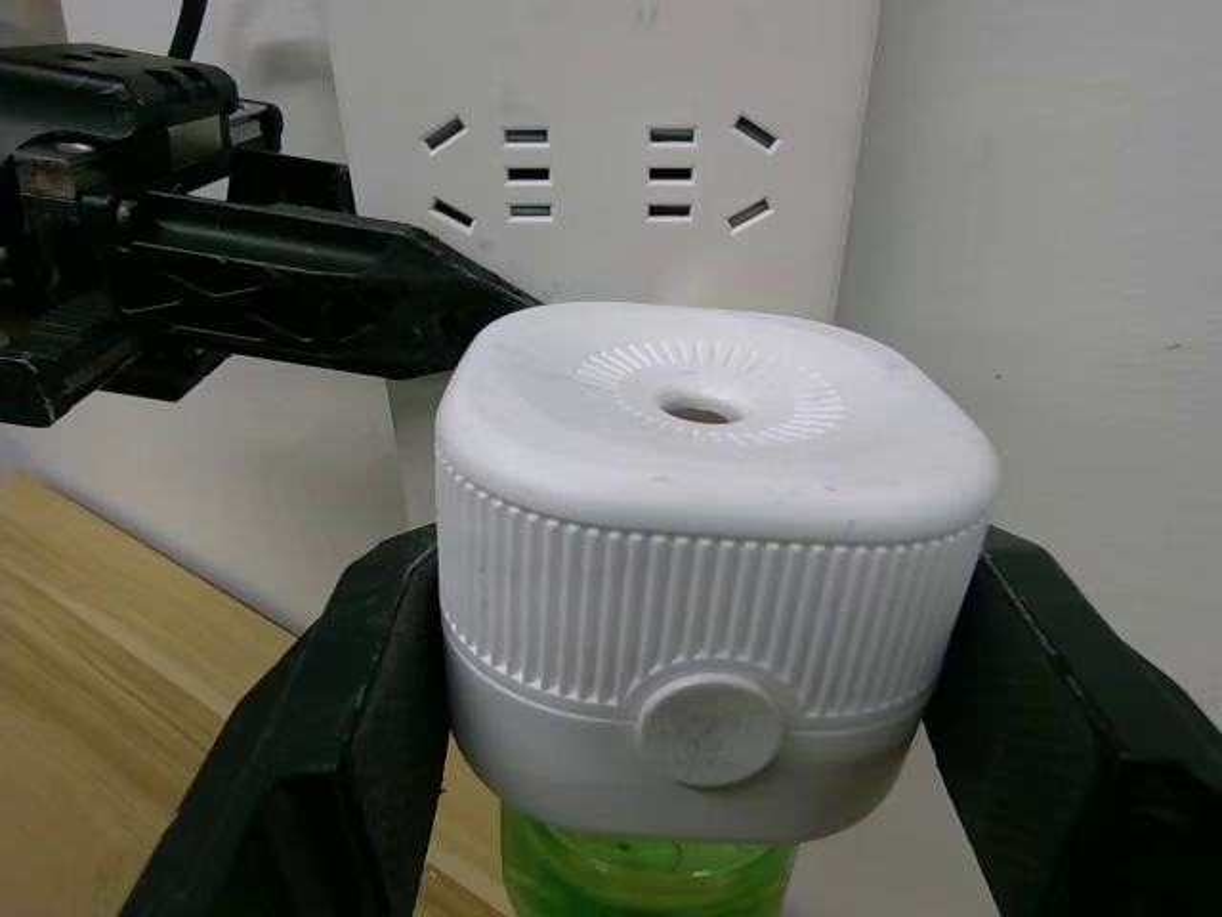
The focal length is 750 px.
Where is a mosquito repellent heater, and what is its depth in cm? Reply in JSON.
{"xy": [711, 575], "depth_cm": 6.3}
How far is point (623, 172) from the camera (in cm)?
12.7
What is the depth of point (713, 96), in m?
0.120
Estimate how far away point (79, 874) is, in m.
0.320
